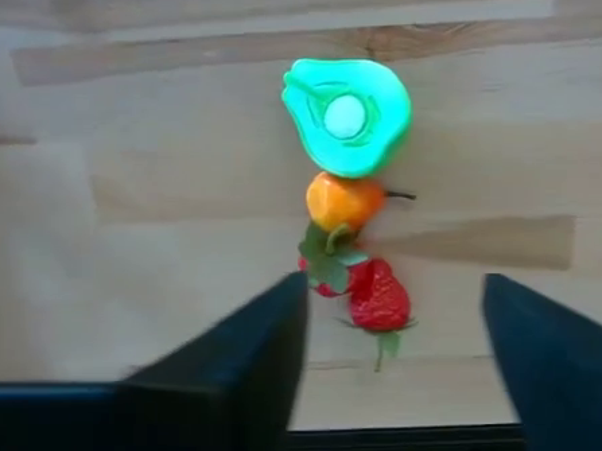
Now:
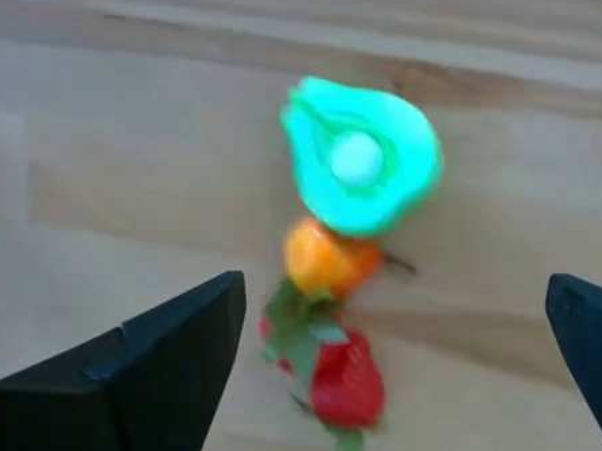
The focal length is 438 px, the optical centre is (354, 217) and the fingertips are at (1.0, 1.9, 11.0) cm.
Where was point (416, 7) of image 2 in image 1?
out of view
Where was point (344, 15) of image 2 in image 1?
[312, 2]
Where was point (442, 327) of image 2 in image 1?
[445, 239]
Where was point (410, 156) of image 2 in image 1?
[386, 106]
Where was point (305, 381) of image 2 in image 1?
[343, 301]
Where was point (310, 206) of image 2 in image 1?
[317, 161]
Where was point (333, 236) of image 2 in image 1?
[340, 181]
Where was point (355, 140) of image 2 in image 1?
[341, 102]
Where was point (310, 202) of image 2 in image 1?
[316, 158]
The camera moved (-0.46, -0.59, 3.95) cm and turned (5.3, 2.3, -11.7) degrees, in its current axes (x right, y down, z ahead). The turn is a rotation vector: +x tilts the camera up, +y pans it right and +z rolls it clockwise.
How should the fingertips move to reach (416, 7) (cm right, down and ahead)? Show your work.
Match in image 1: out of view, so can't triangulate
Depth ≈ 15.7 cm
Right of the camera = (x - centre x) * depth / focal length = (416 - 354) * 15.7 / 438 = 2.2 cm
Down from the camera = (y - centre y) * depth / focal length = (7 - 217) * 15.7 / 438 = -7.5 cm
From the fingertips = (right, down, depth) - fingertips = (2.2, -7.5, 15.7) - (1.0, 1.9, 11.0) = (1.2, -9.4, 4.7) cm
Is that point where the fingertips would close? no
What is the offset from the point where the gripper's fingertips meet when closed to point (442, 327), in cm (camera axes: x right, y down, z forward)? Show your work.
Match in image 1: (445, 239)
Lens distortion: small
Corrected for the turn = (445, 239) rotated by (-5.3, -2.3, 11.7) degrees = (417, 296)
Parallax in y = 296 - 327 = -31 px
Pixels from centre = 296 - 217 = 79 px
Depth = (focal length * move down - pixels from centre * move ahead) / parallax = (438 * (-0.59) - 79 * 3.95) / (-31) = (-258.42 - 312.05) / (-31) = -570.47 / (-31) = 18.4 cm
Right of the camera = (x - centre x) * depth / focal length = (442 - 354) * 18.4 / 438 = 3.7 cm
Down from the camera = (y - centre y) * depth / focal length = (327 - 217) * 18.4 / 438 = 4.6 cm
From the fingertips = (right, down, depth) - fingertips = (3.7, 4.6, 18.4) - (1.0, 1.9, 11.0) = (2.7, 2.7, 7.4) cm
Is that point where the fingertips would close? no
